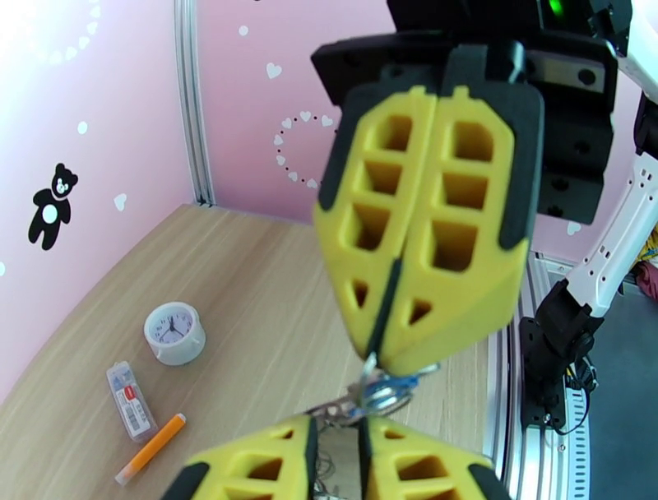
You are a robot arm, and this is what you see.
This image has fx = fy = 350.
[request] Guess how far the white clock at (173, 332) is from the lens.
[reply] Estimated at 43.7 cm.
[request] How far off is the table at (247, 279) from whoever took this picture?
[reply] Close to 56.9 cm.
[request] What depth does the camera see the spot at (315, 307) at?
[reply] The spot at (315, 307) sits about 52.1 cm away.
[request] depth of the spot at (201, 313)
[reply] Its depth is about 50.5 cm.
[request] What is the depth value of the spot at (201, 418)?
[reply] 36.5 cm or so.
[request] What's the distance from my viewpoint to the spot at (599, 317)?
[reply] The spot at (599, 317) sits about 31.1 cm away.
